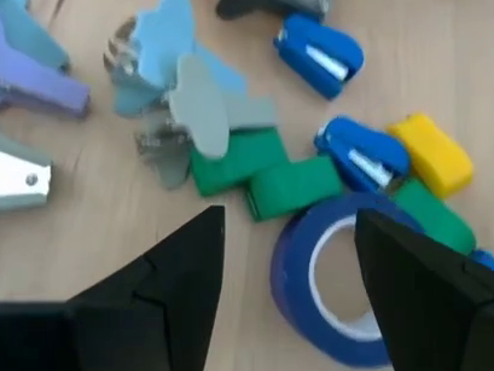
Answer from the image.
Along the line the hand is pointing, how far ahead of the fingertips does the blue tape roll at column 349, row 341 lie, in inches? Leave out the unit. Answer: 0.4
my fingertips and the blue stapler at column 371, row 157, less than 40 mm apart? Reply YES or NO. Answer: NO.
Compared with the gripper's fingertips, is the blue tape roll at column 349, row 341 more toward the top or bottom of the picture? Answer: Bottom.
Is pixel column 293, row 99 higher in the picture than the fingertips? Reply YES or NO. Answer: YES.
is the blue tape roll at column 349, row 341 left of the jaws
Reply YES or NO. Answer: NO.
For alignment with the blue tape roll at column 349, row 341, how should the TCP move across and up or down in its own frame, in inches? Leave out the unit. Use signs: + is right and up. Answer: [0.8, -2.0]
